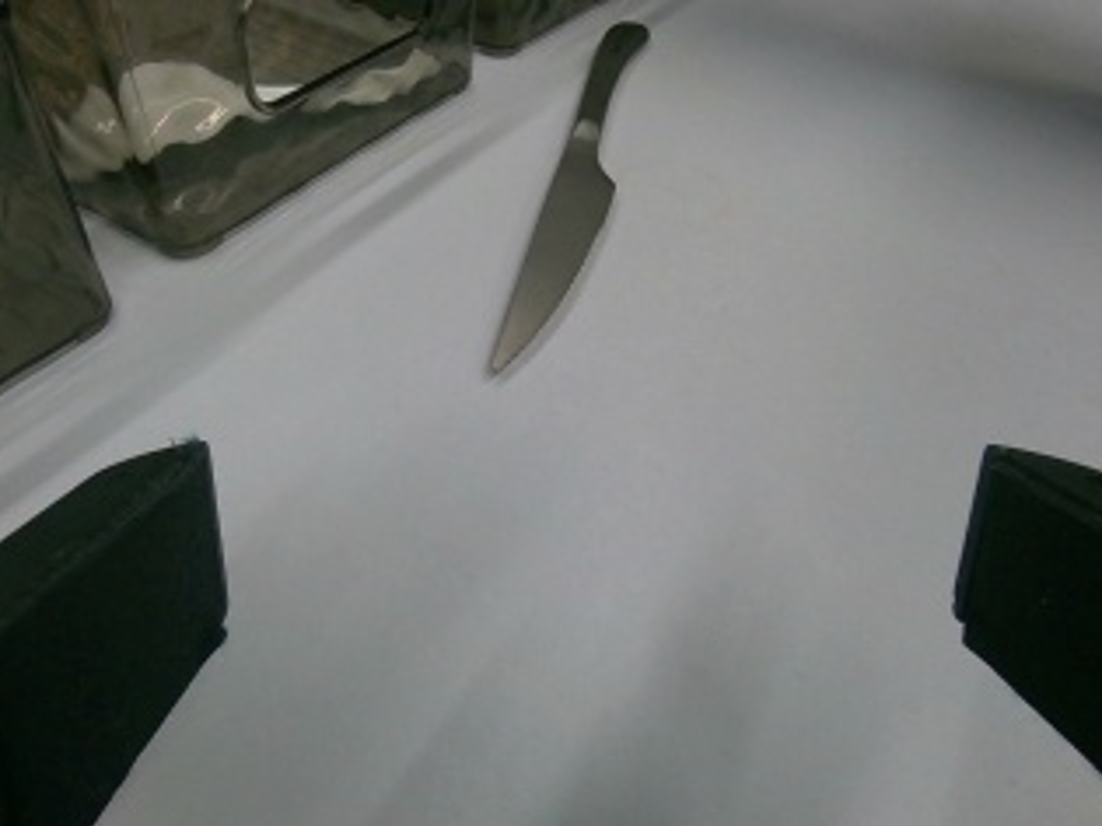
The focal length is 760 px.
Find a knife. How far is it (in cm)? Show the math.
Pixel: (578, 194)
Edge pixels: (547, 192), (606, 213)
Apparent size = √((606 − 547)² + (213 − 192)²) = 63 px
Physical size ≈ 2.1 cm
Distance from the camera = focal length × physical size ÷ apparent size = 760 × 2.1 ÷ 63 = 25.3 cm
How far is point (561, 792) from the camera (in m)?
0.135
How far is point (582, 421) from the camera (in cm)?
19.3
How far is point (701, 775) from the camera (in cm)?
13.9
